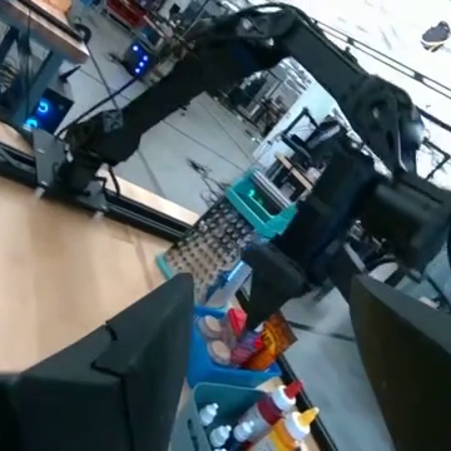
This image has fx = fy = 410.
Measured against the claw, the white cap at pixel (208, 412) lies left.
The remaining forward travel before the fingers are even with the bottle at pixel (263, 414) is 28.2cm.
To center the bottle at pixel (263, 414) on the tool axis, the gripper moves 1.9cm right and 33.3cm down.
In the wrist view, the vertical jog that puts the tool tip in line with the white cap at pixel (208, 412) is 30.8cm down.
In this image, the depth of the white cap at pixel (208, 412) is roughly 46.1cm.
